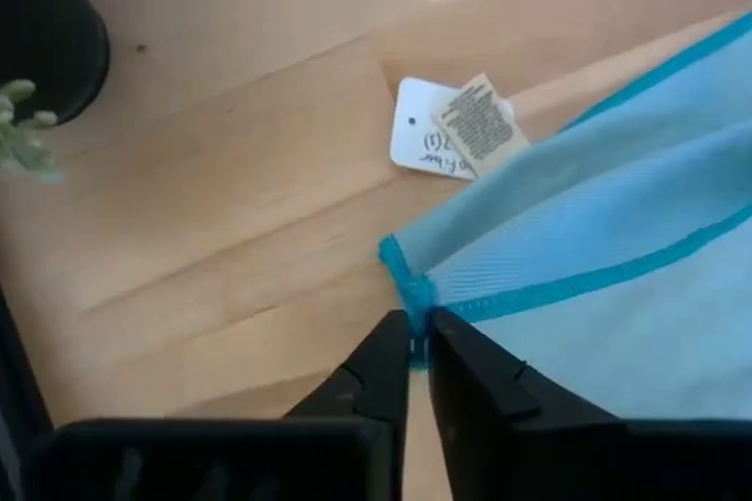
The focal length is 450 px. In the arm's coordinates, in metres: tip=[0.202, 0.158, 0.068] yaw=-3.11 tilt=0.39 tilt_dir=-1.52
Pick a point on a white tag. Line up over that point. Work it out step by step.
White tag: at (422, 148)
Spot straight below the gripper: (396, 311)
Error right in the image ~ 0.010 m
Error up in the image ~ 0.065 m
Image right, in the arm's axes = (cos(yaw), sin(yaw)) = (cos(-3.11), sin(-3.11)) = (-1.000, -0.032)
Image up, in the arm's axes = (-sin(yaw), cos(yaw)) = (0.032, -1.000)
Move = error right * image right + error up * image up = 0.010 * (-1.000, -0.032) + 0.065 * (0.032, -1.000) = (-0.008, -0.065) m
Target = tip + move = (0.202, 0.158) + (-0.008, -0.065) = (0.194, 0.093) m
Distance to move = sqrt((-0.008)**2 + (-0.065)**2) = 0.065 m
Lined up before the move (within 0.02 m)? 0.065 >= 0.02, so no
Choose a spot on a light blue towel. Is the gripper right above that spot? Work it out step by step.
Light blue towel: at (617, 255)
Spot straight below the gripper: (396, 311)
Error right in the image ~ 0.084 m
Error up in the image ~ 0.021 m
Image right, in the arm's axes = (cos(yaw), sin(yaw)) = (cos(-3.11), sin(-3.11)) = (-1.000, -0.032)
Image up, in the arm's axes = (-sin(yaw), cos(yaw)) = (0.032, -1.000)
Move = error right * image right + error up * image up = 0.084 * (-1.000, -0.032) + 0.021 * (0.032, -1.000) = (-0.083, -0.024) m
Target = tip + move = (0.202, 0.158) + (-0.083, -0.024) = (0.119, 0.134) m
Distance to move = sqrt((-0.083)**2 + (-0.024)**2) = 0.086 m
Lined up (within 0.02 m)? 0.086 >= 0.02, so no
